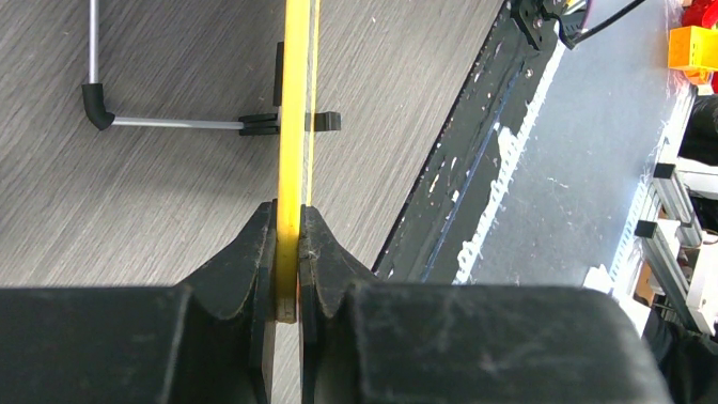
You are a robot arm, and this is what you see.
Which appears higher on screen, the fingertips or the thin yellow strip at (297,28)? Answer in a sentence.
In the picture, the thin yellow strip at (297,28) appears higher than the fingertips.

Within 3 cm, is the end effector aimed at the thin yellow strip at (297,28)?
no

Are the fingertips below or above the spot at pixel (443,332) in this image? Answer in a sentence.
In the image, the fingertips are above the spot at pixel (443,332).

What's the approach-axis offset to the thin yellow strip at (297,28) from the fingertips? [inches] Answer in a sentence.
The gripper's remaining advance to be level with the thin yellow strip at (297,28) is 0.5 in.

